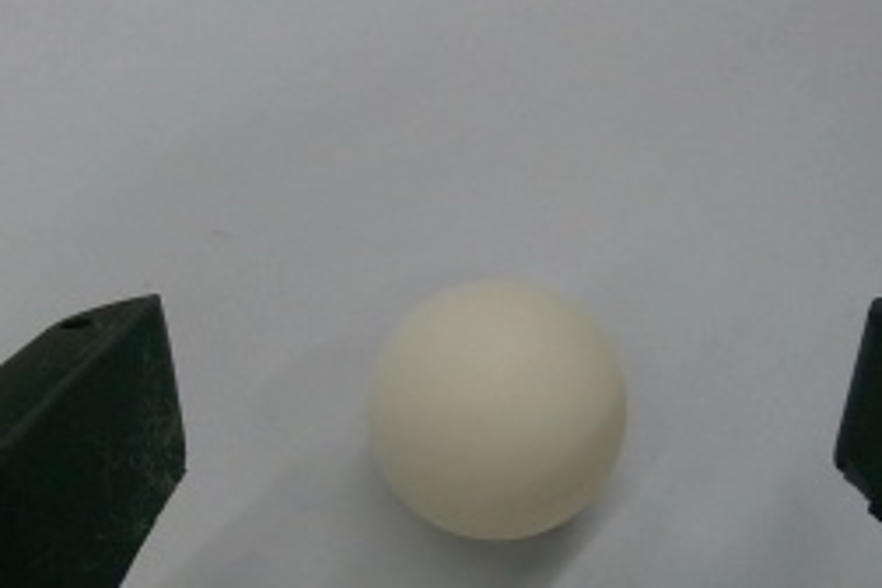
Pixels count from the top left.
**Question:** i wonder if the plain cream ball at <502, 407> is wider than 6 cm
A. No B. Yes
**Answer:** A.

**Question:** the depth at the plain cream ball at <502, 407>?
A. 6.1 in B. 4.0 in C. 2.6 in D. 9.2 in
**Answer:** B.

